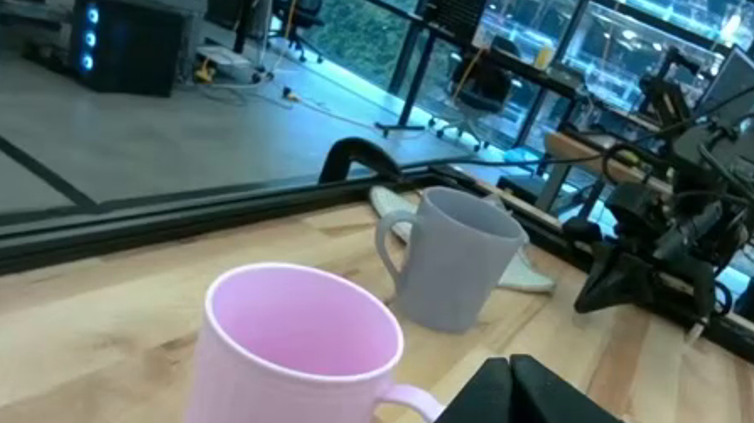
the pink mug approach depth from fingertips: 6 inches.
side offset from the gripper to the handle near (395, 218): 2 inches to the left.
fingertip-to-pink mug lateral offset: 4 inches to the left.
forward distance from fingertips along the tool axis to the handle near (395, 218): 13 inches.
